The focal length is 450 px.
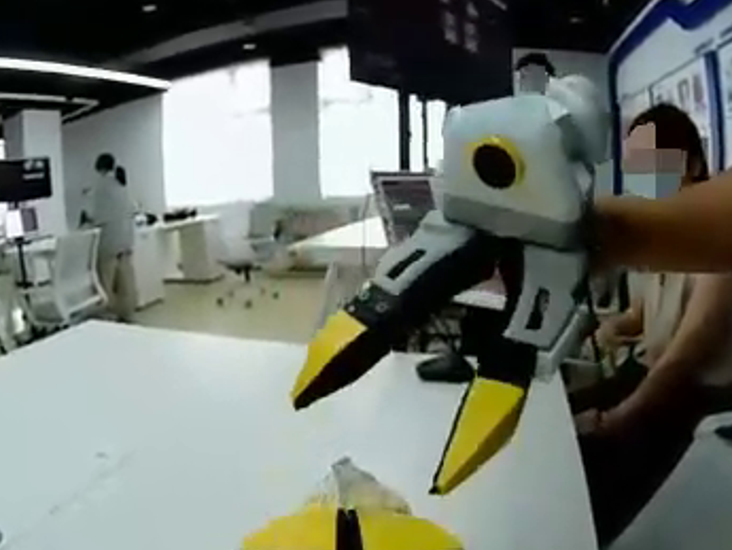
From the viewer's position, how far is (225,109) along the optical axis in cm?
512.2

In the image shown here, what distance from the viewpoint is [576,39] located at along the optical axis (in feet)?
12.525

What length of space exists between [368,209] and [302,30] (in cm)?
210.0

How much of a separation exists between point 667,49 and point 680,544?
323.3cm

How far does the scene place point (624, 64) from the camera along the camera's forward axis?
3263 mm

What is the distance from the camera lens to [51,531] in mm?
333

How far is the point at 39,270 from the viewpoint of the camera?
315.0 cm

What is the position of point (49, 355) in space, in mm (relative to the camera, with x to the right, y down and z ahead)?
(-710, 174, 816)

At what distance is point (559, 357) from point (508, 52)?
115.8 cm

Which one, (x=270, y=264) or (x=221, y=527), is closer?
(x=221, y=527)

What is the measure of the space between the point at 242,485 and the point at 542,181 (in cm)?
44.9

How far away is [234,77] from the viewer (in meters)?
5.049

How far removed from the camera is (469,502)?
42.7cm

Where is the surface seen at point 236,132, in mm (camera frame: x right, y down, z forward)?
(-1566, -1750, 5145)

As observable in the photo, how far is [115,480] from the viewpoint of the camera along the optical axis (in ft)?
1.445

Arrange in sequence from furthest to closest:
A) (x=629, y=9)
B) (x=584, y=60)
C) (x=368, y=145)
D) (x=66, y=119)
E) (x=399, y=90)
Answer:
(x=66, y=119), (x=368, y=145), (x=584, y=60), (x=629, y=9), (x=399, y=90)

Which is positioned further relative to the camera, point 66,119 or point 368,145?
point 66,119

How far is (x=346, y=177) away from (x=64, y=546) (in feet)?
16.017

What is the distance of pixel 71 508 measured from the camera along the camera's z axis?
376 mm

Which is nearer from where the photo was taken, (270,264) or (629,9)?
(629,9)

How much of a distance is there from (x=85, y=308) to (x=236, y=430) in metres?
2.601

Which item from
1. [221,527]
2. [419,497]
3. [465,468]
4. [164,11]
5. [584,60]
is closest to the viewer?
[465,468]

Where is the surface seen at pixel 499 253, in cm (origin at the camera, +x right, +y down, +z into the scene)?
(7.0, -1.1, 22.8)
